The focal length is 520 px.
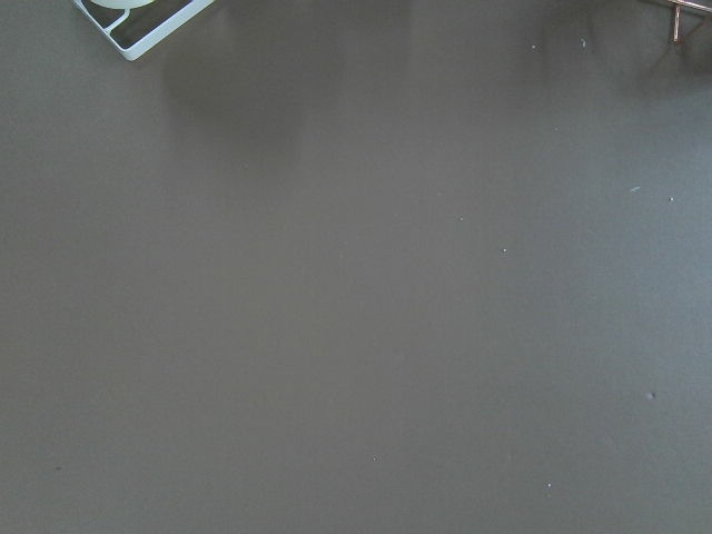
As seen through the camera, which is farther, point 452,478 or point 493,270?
point 493,270

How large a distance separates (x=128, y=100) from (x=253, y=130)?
100 mm

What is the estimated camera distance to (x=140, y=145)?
40.2 cm

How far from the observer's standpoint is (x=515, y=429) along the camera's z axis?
38.7 centimetres

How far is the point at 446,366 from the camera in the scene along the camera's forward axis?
0.39m

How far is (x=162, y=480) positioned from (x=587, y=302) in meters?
0.34

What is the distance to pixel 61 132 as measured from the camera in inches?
15.72

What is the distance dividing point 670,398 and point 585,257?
0.414 feet

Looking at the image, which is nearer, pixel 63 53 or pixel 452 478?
pixel 452 478

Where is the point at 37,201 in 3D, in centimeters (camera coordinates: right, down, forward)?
(-24.0, -5.1, 38.9)

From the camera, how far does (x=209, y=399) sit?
0.38m

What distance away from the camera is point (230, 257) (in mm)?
393

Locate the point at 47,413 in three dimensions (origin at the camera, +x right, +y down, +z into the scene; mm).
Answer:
(-218, 101, 364)

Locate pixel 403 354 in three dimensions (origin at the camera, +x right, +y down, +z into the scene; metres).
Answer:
(0.035, 0.064, 0.391)

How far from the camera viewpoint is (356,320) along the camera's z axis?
393 millimetres

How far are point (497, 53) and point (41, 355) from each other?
43.0 cm

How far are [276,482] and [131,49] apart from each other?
34.9 cm

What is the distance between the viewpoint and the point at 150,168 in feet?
1.31

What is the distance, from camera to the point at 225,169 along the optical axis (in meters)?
0.41

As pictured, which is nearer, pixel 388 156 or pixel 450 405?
pixel 450 405

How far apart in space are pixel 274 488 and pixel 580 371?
0.24 m
